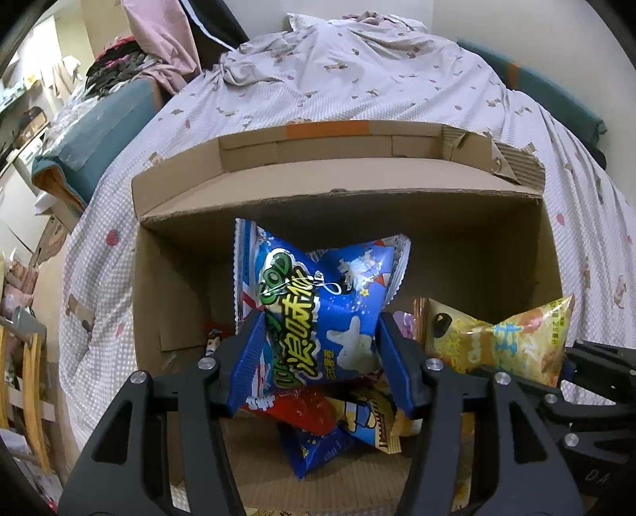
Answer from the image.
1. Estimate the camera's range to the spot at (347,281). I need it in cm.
12.0 centimetres
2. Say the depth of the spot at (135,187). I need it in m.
0.121 metres
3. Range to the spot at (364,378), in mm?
168 millimetres
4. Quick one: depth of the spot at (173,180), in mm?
167 millimetres
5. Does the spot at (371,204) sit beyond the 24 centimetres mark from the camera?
no
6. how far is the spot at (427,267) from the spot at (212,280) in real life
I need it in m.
0.201 metres
